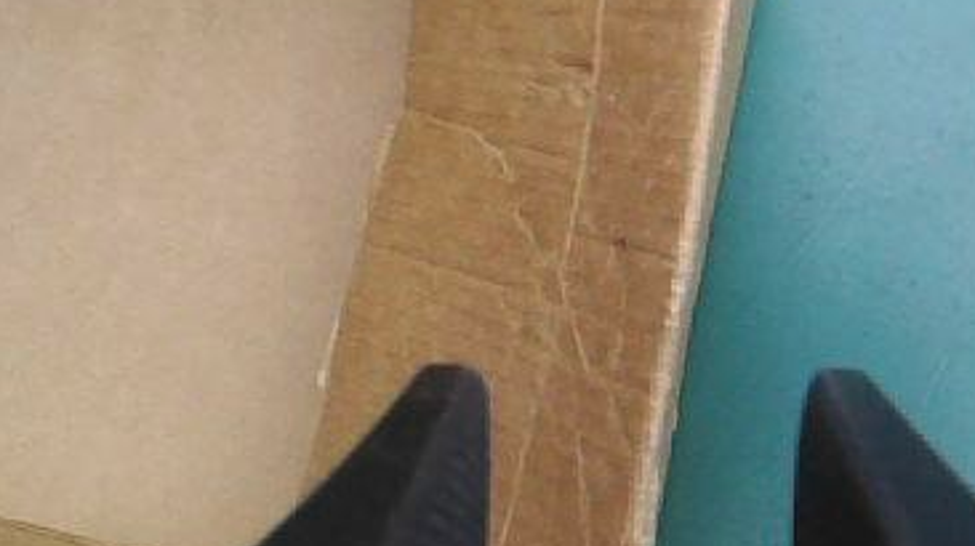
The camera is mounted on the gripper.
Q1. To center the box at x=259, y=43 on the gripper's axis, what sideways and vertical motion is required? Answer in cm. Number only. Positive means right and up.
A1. -9.3, -2.5

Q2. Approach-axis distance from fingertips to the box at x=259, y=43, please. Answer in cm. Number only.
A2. 20.8

